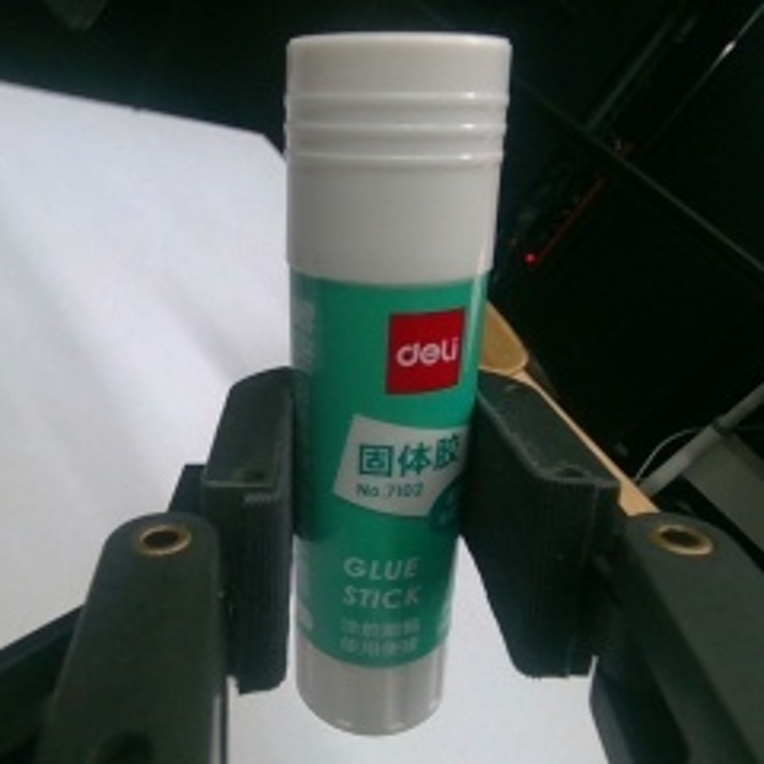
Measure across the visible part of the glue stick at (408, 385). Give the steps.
Real span: about 2.2 cm
Edge pixels: (297, 385), (472, 385)
Apparent span = 472 - 297 = 175 px
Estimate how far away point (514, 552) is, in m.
0.08
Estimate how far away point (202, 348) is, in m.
0.33
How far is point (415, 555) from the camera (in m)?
0.09
